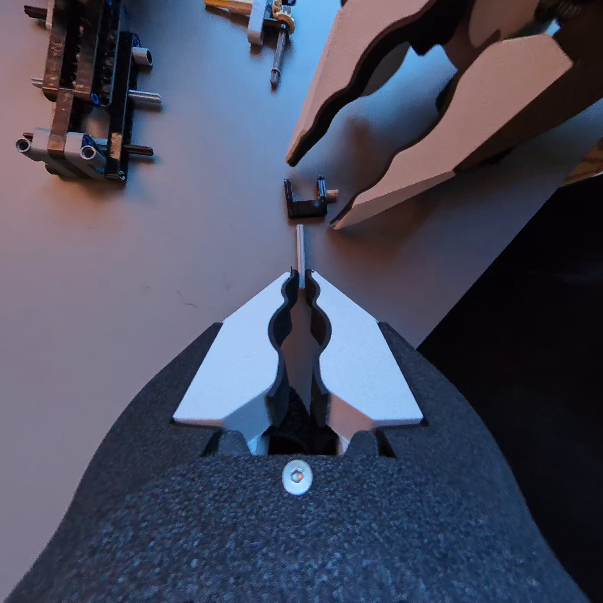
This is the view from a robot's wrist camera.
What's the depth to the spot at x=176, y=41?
15.5 centimetres
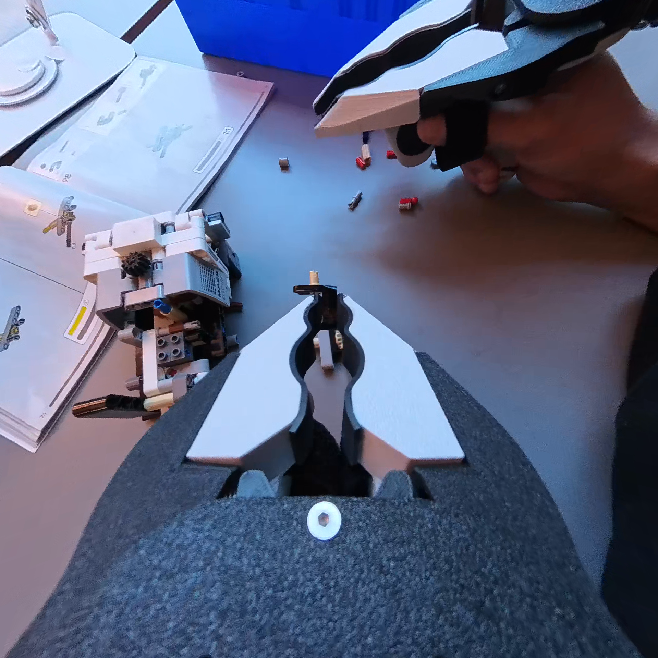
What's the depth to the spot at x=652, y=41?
27.7 centimetres
